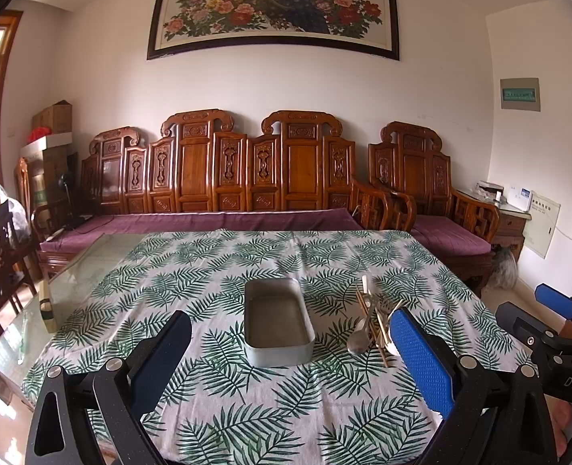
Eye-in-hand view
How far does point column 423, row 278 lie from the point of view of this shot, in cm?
about 65.1 centimeters
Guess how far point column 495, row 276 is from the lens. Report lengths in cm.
about 132.8 centimeters
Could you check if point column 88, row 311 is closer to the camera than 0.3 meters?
no
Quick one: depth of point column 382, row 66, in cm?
about 137.0 centimeters
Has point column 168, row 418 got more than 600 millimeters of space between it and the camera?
no
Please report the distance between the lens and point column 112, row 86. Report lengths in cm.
about 130.9 centimeters
